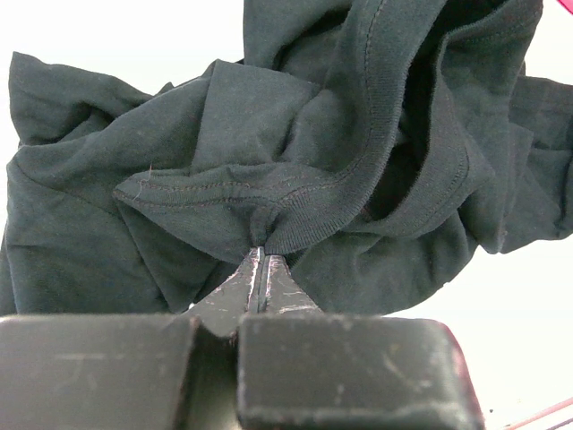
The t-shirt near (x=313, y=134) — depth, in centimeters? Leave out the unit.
14.9

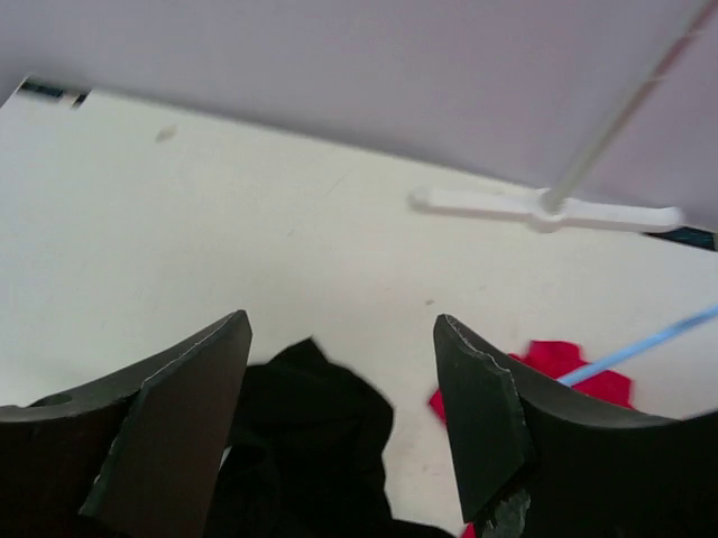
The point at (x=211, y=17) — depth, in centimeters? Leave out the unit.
53.8

